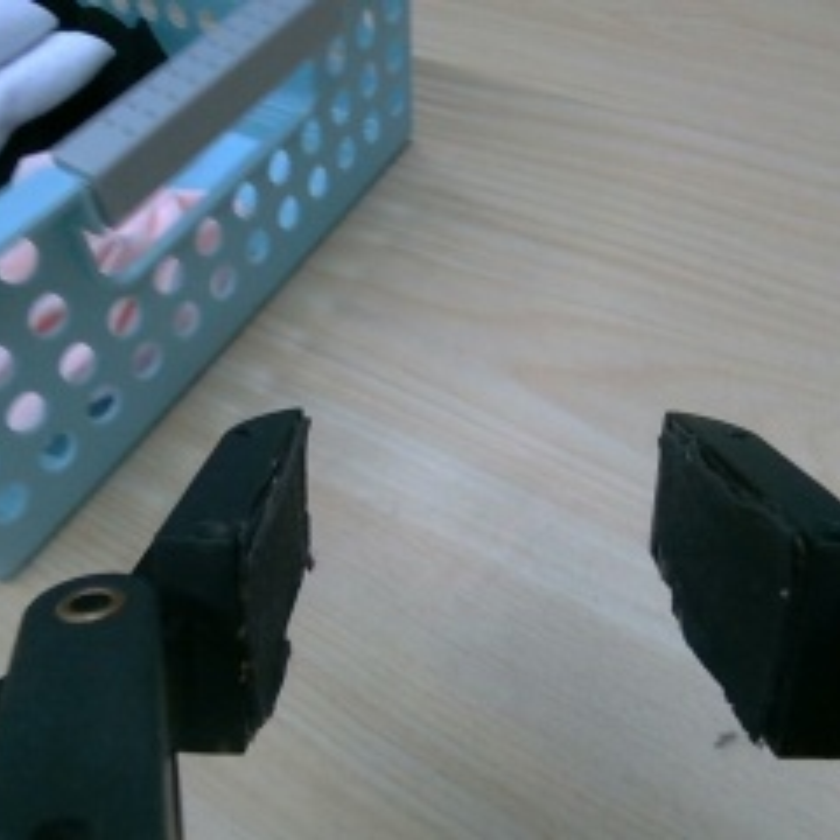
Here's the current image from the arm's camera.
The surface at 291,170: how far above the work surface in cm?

3.4 centimeters

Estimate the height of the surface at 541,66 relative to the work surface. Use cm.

0.0 centimeters

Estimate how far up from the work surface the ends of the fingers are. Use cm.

6.6 centimeters

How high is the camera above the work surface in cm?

16.2 centimeters

